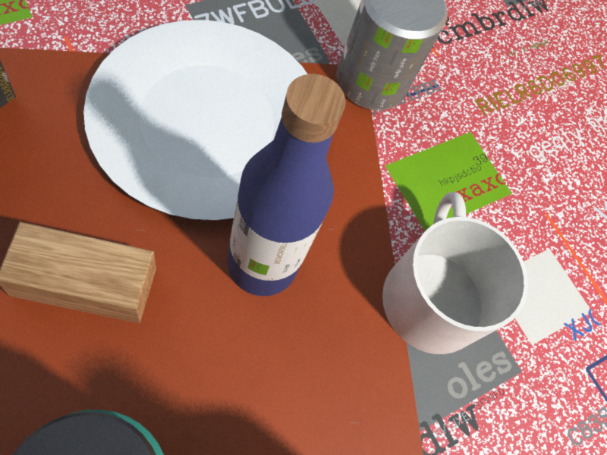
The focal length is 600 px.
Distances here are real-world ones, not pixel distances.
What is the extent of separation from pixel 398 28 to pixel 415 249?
7.24 inches

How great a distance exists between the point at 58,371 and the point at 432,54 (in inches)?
18.46

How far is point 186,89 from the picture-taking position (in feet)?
1.83

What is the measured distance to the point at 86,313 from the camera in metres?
0.46

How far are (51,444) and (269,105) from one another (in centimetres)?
36.5

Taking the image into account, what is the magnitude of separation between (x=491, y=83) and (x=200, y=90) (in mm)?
303

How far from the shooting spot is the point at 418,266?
0.53m

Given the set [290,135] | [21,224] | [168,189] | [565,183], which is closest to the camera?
[290,135]

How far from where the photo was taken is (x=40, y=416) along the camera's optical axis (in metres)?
0.43

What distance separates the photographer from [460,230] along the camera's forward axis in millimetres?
484

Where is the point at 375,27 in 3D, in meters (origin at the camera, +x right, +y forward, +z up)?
(0.060, 0.499, 0.166)

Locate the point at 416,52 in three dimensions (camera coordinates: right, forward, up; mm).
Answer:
(97, 514, 149)

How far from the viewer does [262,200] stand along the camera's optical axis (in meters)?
0.36

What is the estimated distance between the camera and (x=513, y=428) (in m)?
0.49

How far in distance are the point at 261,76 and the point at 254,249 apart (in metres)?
0.23

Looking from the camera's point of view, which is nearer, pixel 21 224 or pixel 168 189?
pixel 21 224

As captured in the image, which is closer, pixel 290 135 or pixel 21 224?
pixel 290 135

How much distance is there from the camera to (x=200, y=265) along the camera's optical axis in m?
0.50

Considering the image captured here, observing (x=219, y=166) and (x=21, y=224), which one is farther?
(x=219, y=166)

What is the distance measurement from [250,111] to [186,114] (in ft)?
0.19

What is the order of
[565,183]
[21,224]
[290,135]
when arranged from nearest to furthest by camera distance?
[290,135], [21,224], [565,183]

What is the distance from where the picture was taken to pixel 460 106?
2.011 feet

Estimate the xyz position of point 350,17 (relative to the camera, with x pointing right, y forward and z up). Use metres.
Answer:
(0.049, 0.636, 0.222)
